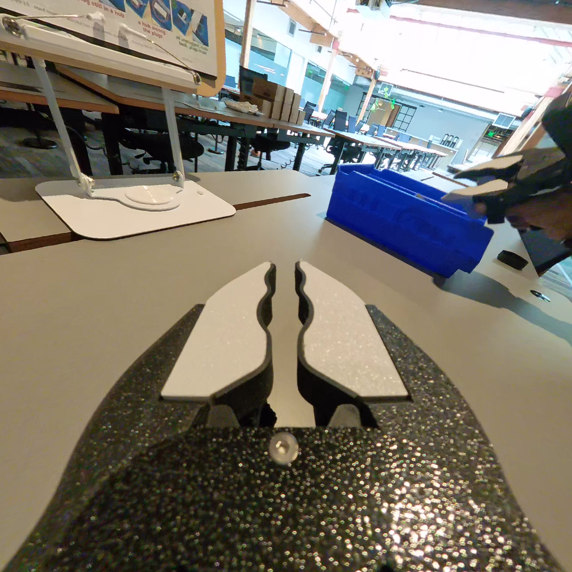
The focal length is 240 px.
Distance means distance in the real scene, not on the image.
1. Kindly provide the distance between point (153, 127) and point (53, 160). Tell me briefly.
Close to 4.9 ft.
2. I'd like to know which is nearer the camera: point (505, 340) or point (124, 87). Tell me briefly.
Closer: point (505, 340)
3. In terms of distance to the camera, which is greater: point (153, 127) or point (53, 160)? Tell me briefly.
That would be point (53, 160).
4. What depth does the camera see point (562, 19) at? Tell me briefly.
11.7 ft.
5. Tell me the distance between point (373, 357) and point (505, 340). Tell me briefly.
Somewhere around 1.2 ft.
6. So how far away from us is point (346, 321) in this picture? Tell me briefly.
That's 0.3 ft.
